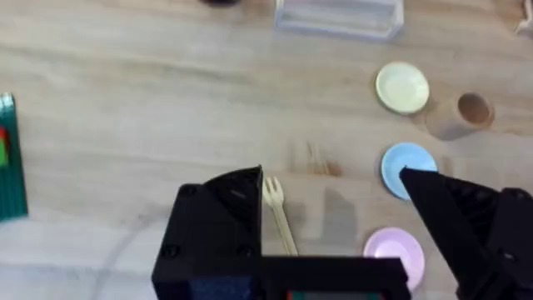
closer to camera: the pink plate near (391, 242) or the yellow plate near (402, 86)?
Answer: The pink plate.
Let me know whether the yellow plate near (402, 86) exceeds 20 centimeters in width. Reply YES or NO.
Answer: NO.
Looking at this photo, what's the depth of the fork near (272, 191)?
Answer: 39.3 centimeters.
